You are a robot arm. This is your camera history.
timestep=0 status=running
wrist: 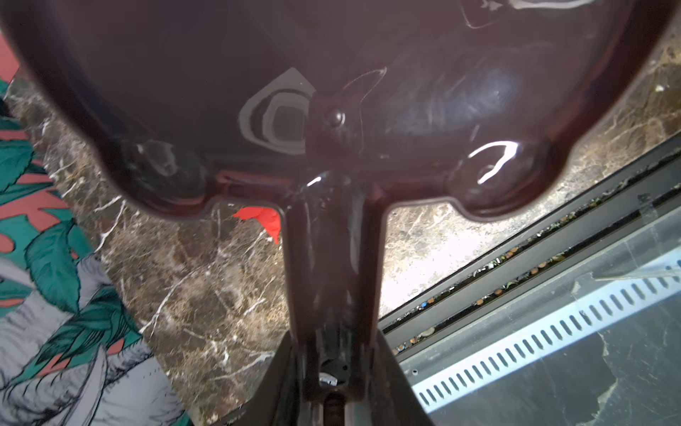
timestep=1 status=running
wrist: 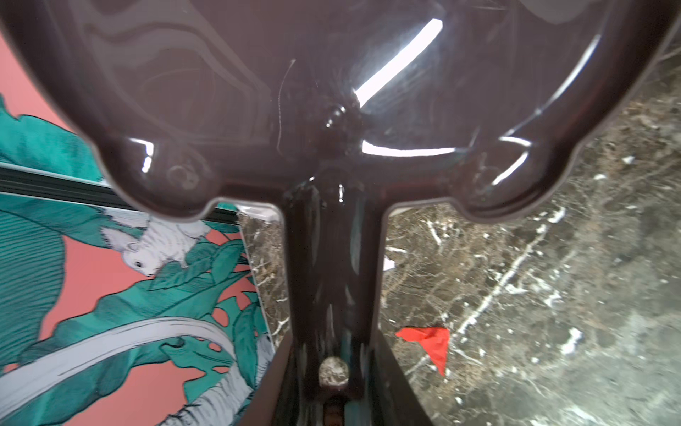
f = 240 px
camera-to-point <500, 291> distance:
32 centimeters
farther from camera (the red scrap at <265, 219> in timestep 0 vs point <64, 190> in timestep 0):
Point <64, 190> in timestep 0
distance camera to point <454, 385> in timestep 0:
31 centimeters
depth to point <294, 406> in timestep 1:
6 centimeters
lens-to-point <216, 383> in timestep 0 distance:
40 centimeters
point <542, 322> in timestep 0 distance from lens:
28 centimeters
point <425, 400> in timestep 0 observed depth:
32 centimeters
